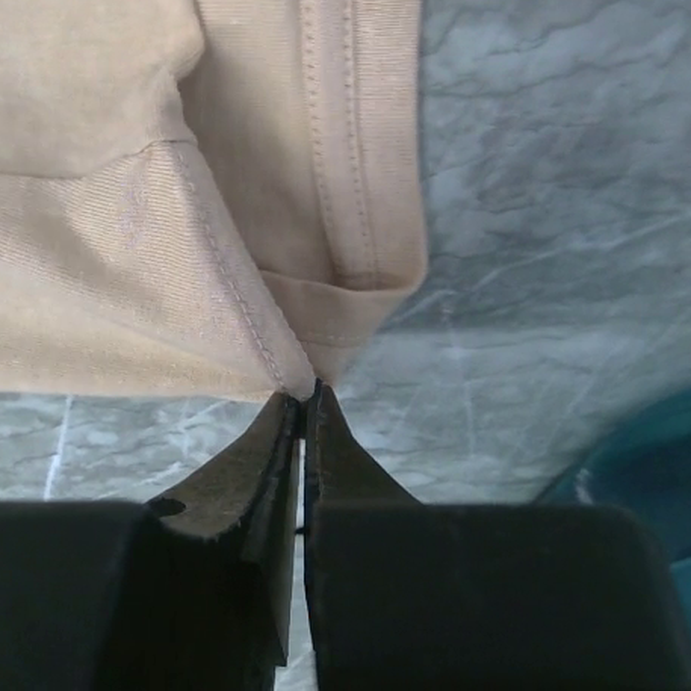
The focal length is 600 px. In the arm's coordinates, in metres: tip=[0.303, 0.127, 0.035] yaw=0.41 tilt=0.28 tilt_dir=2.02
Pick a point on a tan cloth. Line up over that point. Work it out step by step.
Tan cloth: pixel (61, 221)
Going straight down, the gripper lands at: (307, 363)
Gap right in the picture ≈ -0.062 m
Gap up in the picture ≈ 0.037 m
Picture right, in the arm's axes = (cos(yaw), sin(yaw)) = (cos(0.41), sin(0.41)) = (0.917, 0.399)
Picture up, in the arm's axes = (-sin(yaw), cos(yaw)) = (-0.399, 0.917)
Move = gap right × picture right + gap up × picture up = -0.062 × (0.917, 0.399) + 0.037 × (-0.399, 0.917) = (-0.072, 0.009) m
Target = tip + move = (0.303, 0.127) + (-0.072, 0.009) = (0.231, 0.136) m
Length of the move = √((-0.072)² + 0.009²) = 0.073 m
Lined up already (within 0.02 m)? 0.073 ≥ 0.02, so no
